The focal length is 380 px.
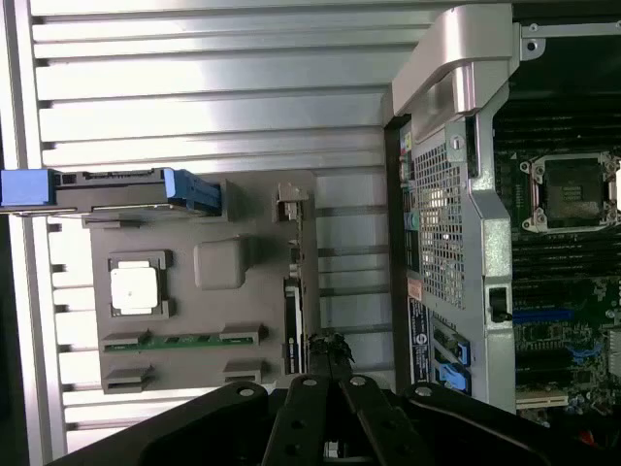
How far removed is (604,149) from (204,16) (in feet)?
1.34

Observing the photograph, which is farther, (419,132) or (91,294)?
(91,294)

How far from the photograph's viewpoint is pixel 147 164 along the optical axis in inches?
14.72

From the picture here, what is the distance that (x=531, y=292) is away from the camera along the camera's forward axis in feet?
1.20

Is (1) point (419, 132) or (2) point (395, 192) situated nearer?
(1) point (419, 132)

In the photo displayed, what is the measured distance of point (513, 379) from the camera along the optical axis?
21.7 centimetres

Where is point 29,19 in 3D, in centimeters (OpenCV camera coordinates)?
(-27.2, -21.1, 36.8)

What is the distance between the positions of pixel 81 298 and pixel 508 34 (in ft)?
1.36

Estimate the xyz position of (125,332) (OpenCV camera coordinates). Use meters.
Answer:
(-0.176, 0.091, 0.364)

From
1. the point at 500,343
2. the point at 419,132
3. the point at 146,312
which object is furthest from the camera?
the point at 146,312

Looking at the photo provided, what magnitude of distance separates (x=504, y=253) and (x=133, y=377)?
0.33m

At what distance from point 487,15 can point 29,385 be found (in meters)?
0.49

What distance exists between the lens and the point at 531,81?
0.31 metres

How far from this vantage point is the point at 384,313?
0.38m

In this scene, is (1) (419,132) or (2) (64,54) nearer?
(1) (419,132)

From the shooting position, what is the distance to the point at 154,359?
1.216 ft

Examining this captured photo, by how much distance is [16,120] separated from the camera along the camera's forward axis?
14.46 inches

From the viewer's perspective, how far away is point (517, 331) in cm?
37.0

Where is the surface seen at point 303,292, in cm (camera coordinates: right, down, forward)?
(-0.5, 4.3, 30.1)

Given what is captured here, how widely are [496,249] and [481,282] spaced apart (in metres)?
0.02

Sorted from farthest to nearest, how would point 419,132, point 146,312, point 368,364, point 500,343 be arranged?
1. point 368,364
2. point 146,312
3. point 419,132
4. point 500,343

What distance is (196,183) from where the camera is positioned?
0.26 m
